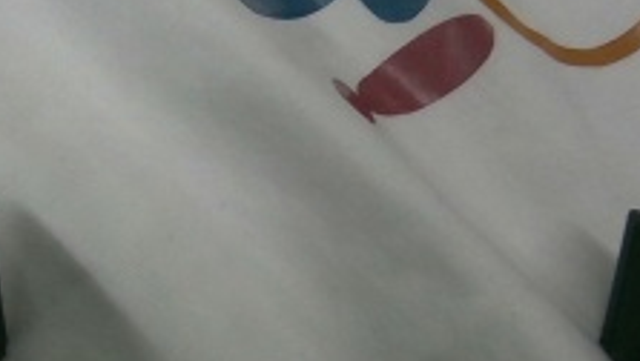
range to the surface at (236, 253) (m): 0.102
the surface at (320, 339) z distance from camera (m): 0.100
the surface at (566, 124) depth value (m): 0.115
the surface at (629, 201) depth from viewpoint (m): 0.100
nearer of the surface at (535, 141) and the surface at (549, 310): surface at (549, 310)
